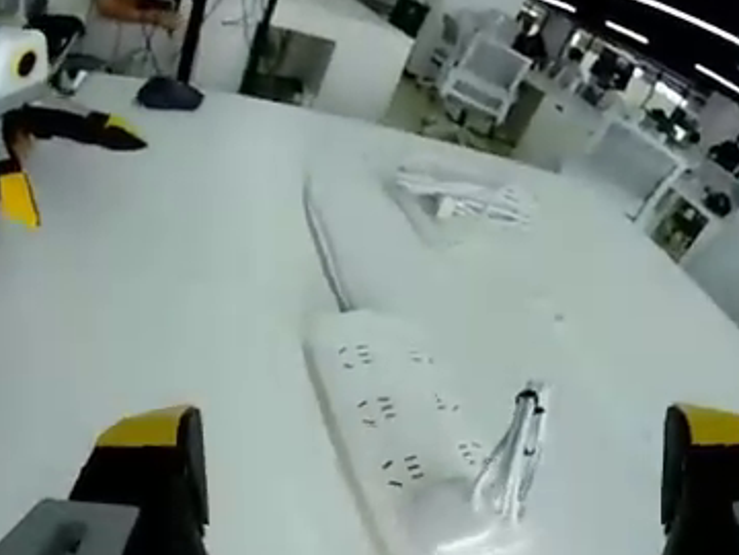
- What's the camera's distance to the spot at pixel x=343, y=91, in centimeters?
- approximately 211.9 centimeters
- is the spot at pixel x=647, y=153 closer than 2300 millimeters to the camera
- yes
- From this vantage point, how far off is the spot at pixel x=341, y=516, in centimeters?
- approximately 22.4 centimeters
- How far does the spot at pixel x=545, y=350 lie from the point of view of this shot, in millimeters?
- approximately 408 millimeters
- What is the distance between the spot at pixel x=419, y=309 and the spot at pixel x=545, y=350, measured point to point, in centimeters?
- approximately 13.7 centimeters
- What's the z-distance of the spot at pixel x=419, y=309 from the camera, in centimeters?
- approximately 39.6 centimeters
